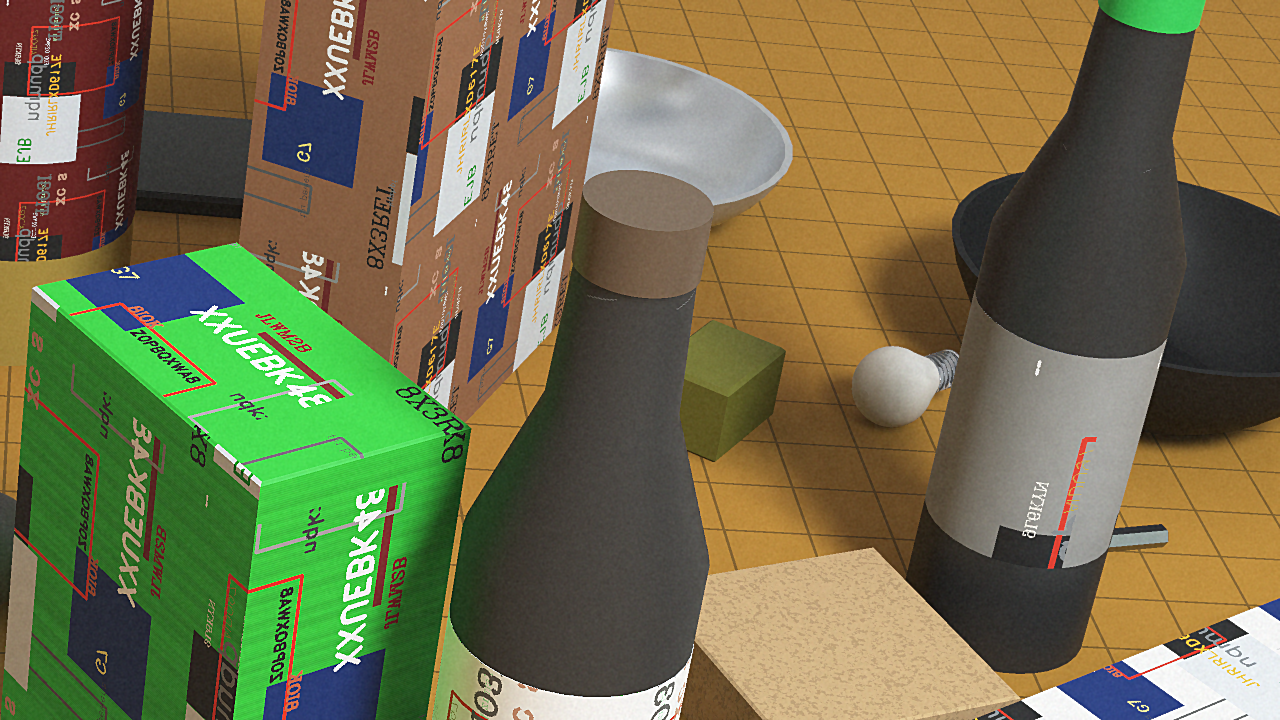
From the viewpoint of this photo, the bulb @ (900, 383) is 42.5in away.
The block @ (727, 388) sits 41.1in from the camera.
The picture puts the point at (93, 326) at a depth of 30.1in.
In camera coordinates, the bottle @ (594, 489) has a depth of 27.9in.
